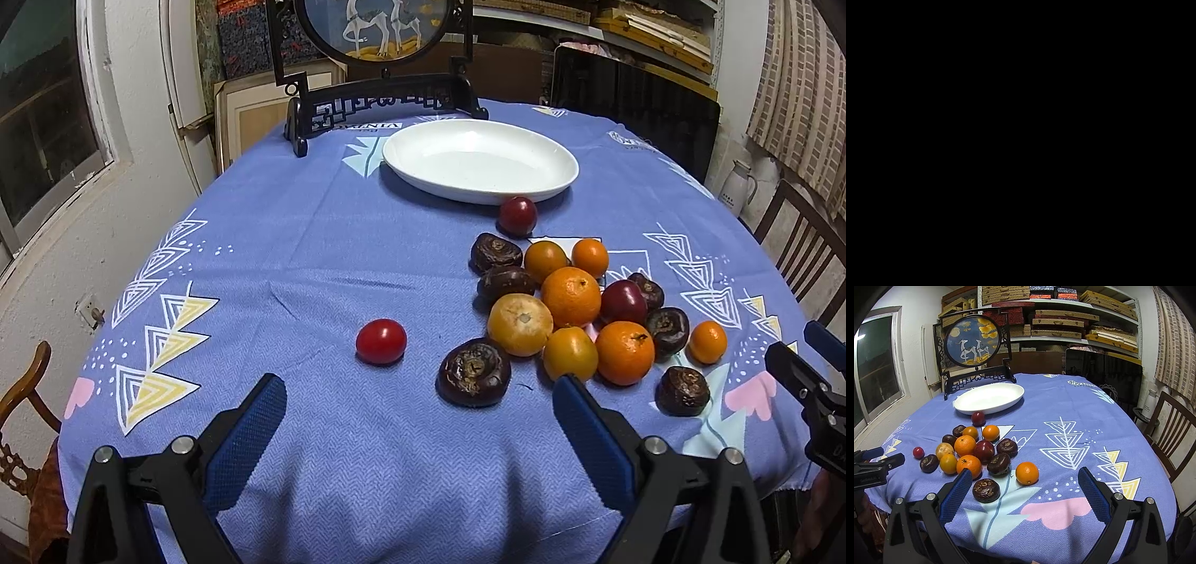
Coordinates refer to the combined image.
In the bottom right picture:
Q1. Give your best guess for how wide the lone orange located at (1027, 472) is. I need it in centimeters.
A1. about 3.5 centimeters

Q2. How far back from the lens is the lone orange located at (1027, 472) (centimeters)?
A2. about 18.4 centimeters

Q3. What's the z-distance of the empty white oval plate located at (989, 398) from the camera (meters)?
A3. about 0.488 meters

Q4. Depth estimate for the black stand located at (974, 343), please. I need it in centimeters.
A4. about 53.2 centimeters

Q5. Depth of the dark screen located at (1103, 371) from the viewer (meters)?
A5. about 1.105 meters

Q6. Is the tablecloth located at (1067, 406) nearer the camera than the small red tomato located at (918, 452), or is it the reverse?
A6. the small red tomato

